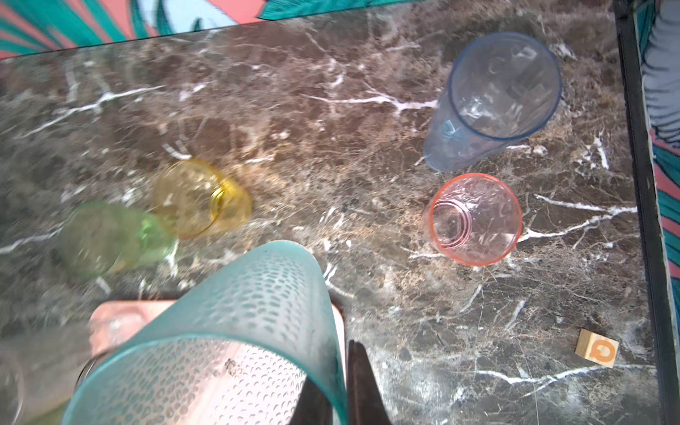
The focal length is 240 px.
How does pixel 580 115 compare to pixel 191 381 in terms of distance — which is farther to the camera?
pixel 580 115

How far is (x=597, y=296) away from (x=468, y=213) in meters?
0.179

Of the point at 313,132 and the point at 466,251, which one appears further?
the point at 313,132

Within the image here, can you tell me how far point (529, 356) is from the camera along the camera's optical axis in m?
0.298

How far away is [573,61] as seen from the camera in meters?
0.315

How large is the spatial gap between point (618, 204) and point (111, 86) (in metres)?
0.753

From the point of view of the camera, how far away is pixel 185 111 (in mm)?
375

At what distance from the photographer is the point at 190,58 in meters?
0.380

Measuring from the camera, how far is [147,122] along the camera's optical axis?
382 mm

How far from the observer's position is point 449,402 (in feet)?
1.002

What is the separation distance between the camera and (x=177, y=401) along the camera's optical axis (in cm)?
9.7

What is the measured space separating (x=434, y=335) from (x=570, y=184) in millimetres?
251

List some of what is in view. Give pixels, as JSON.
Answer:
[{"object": "teal glass", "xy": [227, 331]}]

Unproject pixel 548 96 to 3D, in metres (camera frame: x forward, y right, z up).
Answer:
(0.185, 0.163, 0.089)

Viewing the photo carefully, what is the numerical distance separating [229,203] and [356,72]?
24.9 cm

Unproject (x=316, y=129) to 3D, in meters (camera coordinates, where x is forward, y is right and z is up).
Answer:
(0.349, -0.029, 0.123)

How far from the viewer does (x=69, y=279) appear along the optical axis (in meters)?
0.380

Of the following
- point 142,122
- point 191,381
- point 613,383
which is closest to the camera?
point 191,381
